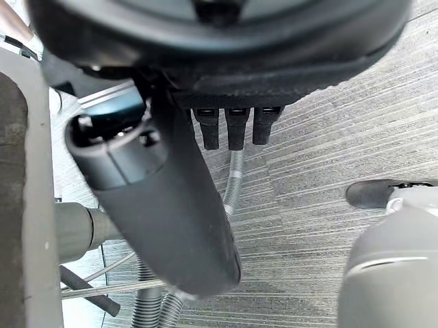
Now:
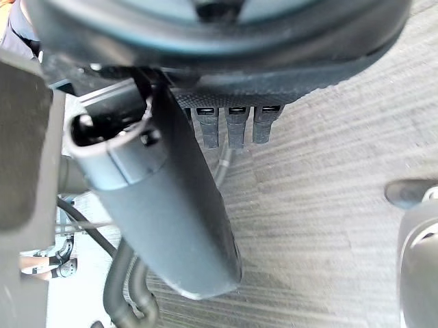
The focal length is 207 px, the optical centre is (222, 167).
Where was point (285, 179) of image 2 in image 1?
[306, 197]
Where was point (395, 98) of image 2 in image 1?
[426, 106]
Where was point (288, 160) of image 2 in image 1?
[307, 175]
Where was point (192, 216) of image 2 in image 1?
on the gripper
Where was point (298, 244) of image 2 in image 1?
[328, 270]
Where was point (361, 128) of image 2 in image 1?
[392, 138]
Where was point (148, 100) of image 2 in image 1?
on the gripper
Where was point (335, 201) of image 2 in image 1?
[368, 221]
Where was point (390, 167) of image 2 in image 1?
[427, 181]
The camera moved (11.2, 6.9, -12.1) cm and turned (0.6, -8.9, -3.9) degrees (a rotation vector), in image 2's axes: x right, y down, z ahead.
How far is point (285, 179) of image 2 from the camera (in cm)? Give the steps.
In image 1: (306, 197)
Lens distortion: small
With the camera's turn undone = (306, 197) rotated by (-0.6, 8.9, 3.9) degrees = (344, 209)
Disparity in x = 344 − 285 = 59 px
Pixels from centre = 344 − 222 = 122 px
Depth = (focal length × move right − pixels from centre × move ahead) ÷ disparity = (207 × 11.2 − 122 × (-12.1)) ÷ 59 = (2318.4 − (-1476.2)) ÷ 59 = 3794.6 ÷ 59 = 64.3 cm
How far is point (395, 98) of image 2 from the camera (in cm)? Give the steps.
In image 1: (426, 106)
Lens distortion: too large to triangulate
Depth ≈ 50.2 cm
